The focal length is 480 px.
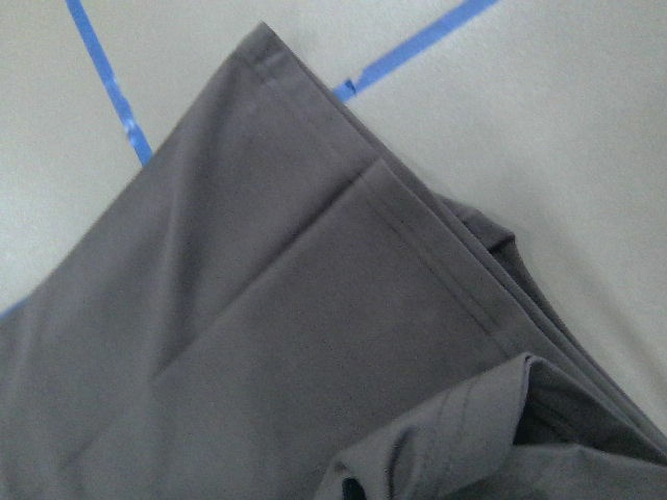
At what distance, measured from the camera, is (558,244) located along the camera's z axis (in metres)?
0.228

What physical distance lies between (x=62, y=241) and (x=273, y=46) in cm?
18.1

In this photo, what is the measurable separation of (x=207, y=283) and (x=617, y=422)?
21.2 cm

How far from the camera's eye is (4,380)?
1.029 feet

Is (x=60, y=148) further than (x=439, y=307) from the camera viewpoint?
Yes

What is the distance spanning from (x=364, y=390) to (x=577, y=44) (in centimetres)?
19.9

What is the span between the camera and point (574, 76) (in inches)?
9.10

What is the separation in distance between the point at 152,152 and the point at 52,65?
0.104m

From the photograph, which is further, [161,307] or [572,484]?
[161,307]

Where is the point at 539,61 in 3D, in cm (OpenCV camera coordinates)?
(10.0, -9.2, 23.6)

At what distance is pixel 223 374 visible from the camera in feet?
0.886

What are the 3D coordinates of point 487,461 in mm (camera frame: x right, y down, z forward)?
(59, 83, 186)

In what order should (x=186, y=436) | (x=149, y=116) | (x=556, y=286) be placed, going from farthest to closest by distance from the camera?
(x=149, y=116) → (x=186, y=436) → (x=556, y=286)

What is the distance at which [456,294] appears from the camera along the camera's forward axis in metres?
0.236

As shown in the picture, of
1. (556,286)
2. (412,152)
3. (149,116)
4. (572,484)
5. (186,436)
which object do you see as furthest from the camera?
(149,116)

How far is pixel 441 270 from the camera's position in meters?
0.239

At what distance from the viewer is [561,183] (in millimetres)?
230

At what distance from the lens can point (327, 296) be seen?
10.04 inches

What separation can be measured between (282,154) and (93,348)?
167mm

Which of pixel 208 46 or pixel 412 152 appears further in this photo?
pixel 208 46

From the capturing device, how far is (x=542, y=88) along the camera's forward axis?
235 mm

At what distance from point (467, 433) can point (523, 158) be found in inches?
5.18

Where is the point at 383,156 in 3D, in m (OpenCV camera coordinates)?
(0.025, -0.048, 0.251)
